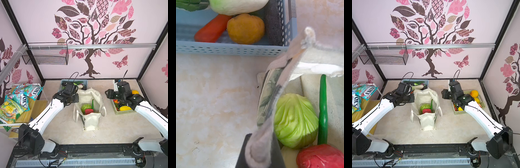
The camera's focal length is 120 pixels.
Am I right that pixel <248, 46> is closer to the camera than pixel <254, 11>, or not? Yes
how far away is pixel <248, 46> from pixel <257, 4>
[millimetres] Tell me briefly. Close to 97 mm.
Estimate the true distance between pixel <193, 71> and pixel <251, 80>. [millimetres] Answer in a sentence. I get 140 mm.
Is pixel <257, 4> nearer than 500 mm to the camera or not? Yes
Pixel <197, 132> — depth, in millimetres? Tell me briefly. 267 mm, roughly.
